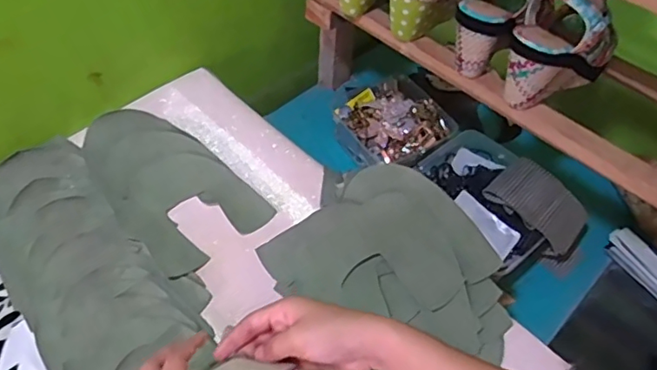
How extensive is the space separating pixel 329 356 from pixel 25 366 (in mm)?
323

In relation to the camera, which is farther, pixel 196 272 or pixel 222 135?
pixel 222 135

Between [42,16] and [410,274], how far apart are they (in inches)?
19.63

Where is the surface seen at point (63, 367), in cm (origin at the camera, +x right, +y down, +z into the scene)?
(-25.6, 17.6, 53.8)

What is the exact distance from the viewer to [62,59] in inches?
26.05

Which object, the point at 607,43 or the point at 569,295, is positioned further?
the point at 569,295

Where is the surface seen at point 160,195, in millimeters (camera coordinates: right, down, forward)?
(-208, 12, 681)

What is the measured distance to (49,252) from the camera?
24.24 inches

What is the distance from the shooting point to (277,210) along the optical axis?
680mm

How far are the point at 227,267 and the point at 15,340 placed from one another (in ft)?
0.728

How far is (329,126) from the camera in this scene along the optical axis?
38.24 inches

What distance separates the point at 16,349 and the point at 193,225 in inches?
8.60

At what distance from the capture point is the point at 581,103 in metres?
0.962

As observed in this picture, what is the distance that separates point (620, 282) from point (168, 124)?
0.682 metres

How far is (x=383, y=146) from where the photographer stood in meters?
0.859

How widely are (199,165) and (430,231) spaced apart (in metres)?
0.308

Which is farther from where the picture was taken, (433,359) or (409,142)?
(409,142)

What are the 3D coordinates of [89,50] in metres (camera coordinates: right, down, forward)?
(-0.303, -0.170, 0.686)

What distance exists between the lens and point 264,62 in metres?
0.941

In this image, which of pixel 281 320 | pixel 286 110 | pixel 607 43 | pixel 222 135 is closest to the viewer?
pixel 281 320

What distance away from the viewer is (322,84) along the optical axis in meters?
1.025

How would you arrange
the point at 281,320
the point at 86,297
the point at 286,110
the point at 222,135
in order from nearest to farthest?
the point at 281,320 < the point at 86,297 < the point at 222,135 < the point at 286,110

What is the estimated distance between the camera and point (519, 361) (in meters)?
0.595
